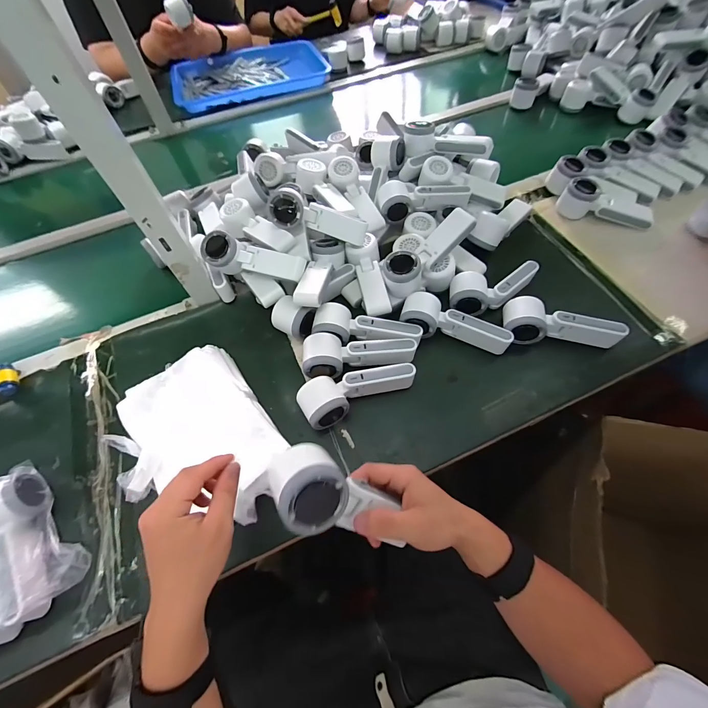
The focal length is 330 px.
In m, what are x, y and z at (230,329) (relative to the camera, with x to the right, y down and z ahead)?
(-0.215, -0.042, 0.582)

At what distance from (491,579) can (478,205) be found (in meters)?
0.616

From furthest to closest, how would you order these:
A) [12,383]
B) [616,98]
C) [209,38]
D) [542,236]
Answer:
1. [209,38]
2. [616,98]
3. [542,236]
4. [12,383]

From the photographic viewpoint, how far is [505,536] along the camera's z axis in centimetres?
33.5

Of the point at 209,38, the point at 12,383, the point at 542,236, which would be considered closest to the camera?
the point at 12,383

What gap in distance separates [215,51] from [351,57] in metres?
0.439

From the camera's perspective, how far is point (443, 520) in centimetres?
31.8

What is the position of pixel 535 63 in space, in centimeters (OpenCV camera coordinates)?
(50.0, -80.0, 91.8)

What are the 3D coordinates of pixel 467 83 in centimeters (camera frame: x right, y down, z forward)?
(39.3, -93.5, 115.2)

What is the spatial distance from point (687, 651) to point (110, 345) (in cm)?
138.1

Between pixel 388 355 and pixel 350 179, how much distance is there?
0.353 meters

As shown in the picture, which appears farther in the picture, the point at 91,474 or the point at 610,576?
the point at 610,576

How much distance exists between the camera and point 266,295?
0.527m

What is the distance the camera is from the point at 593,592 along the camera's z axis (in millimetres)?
499

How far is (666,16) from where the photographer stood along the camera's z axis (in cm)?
81.4

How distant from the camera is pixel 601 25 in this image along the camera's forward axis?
87.5 cm

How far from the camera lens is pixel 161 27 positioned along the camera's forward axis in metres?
0.933

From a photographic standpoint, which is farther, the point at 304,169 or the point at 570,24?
the point at 570,24

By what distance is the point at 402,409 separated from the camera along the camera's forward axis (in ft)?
1.603

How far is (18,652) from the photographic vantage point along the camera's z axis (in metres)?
0.371

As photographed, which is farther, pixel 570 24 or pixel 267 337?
pixel 570 24

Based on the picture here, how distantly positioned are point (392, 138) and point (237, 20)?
110.0 cm

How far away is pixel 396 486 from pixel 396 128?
2.260ft
